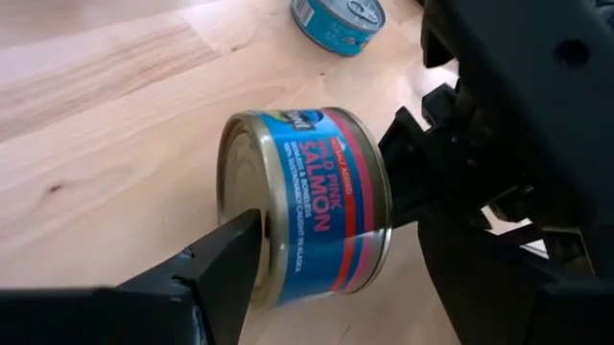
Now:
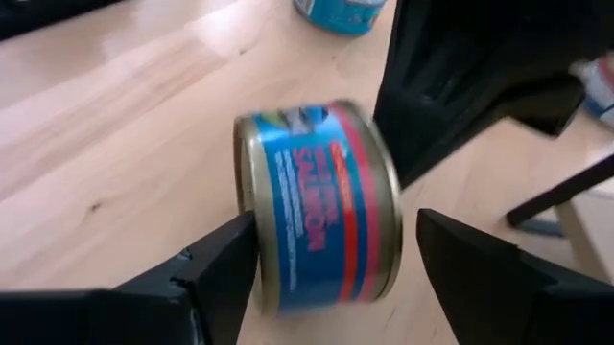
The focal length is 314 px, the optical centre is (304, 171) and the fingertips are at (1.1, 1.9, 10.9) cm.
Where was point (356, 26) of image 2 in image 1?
[348, 47]
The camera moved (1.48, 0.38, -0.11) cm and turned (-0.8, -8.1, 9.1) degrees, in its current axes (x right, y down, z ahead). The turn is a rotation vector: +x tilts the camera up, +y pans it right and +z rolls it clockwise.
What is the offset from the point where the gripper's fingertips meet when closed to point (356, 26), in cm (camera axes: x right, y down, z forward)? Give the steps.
Match in image 1: (348, 47)
Lens distortion: small
With the camera's turn undone = (348, 47) rotated by (0.8, 8.1, -9.1) degrees = (373, 29)
Disparity in x = 373 - 356 = 17 px
Pixels from centre = 373 - 304 = 69 px
Depth = (focal length * move right - pixels from centre * move ahead) / disparity = (314 * 1.48 - 69 * (-0.11)) / 17 = (464.72 - (-7.59)) / 17 = 472.31 / 17 = 27.8 cm
Right of the camera = (x - centre x) * depth / focal length = (356 - 304) * 27.8 / 314 = 4.6 cm
Down from the camera = (y - centre y) * depth / focal length = (26 - 171) * 27.8 / 314 = -12.8 cm
From the fingertips = (right, down, depth) - fingertips = (4.6, -12.8, 27.8) - (1.1, 1.9, 10.9) = (3.5, -14.7, 16.9) cm
Between the fingers? no
